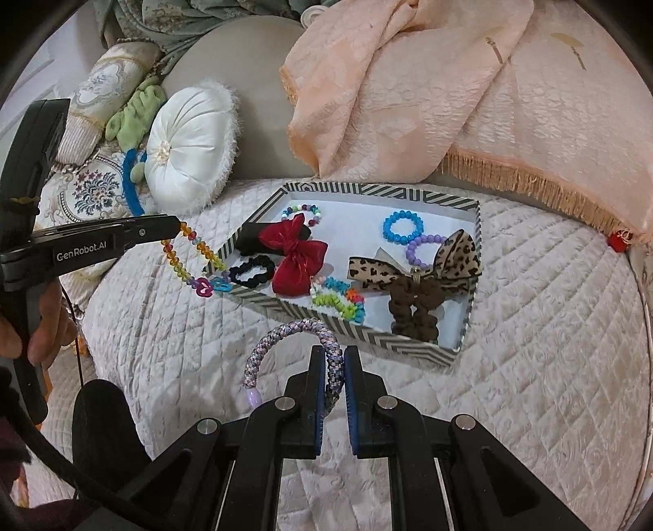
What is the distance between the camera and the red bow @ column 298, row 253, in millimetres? Approximately 306 mm.
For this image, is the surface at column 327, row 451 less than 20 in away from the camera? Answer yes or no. Yes.
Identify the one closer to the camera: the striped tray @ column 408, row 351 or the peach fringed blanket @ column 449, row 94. The striped tray.
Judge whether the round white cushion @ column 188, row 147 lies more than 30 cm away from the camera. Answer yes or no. Yes.
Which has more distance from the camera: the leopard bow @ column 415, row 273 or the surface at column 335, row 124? The surface at column 335, row 124.
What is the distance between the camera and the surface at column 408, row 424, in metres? Approximately 0.063 m.
